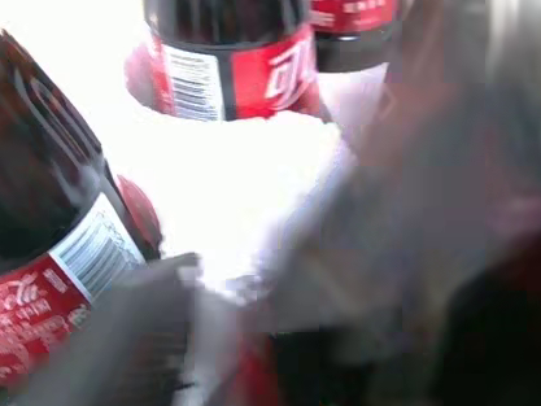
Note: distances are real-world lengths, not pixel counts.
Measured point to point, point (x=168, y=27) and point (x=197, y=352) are 89 millimetres apart.
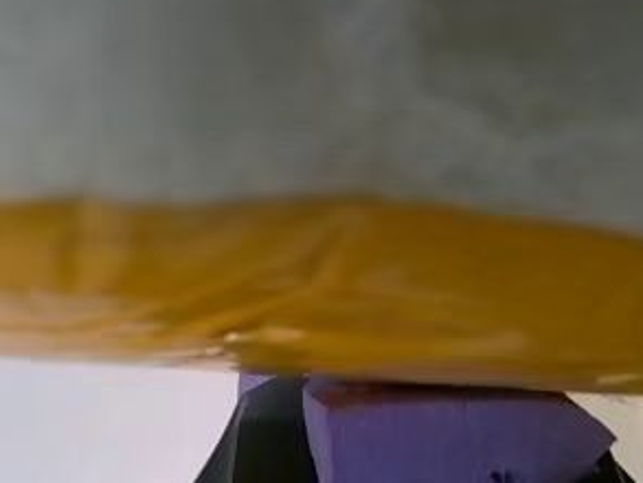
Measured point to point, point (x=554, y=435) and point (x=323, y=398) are 18 millimetres apart.
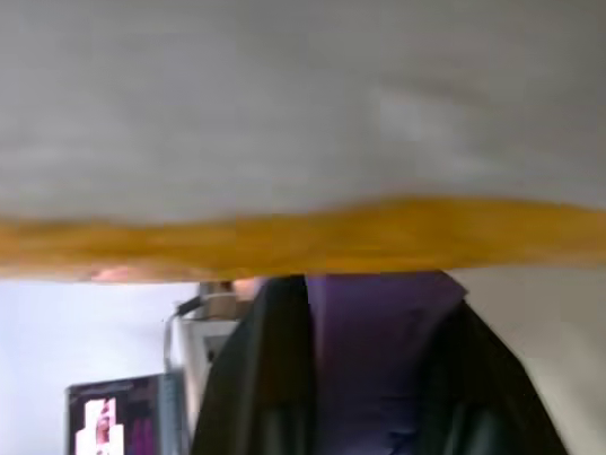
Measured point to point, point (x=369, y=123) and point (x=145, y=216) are 39 millimetres apart.
